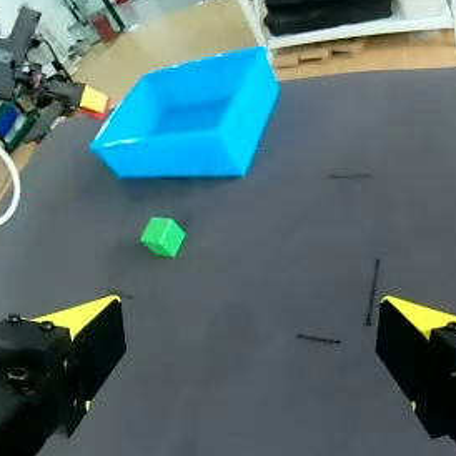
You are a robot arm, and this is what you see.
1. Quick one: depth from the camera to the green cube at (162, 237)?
Close to 34.9 centimeters.
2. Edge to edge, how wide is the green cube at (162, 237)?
4.5 centimeters
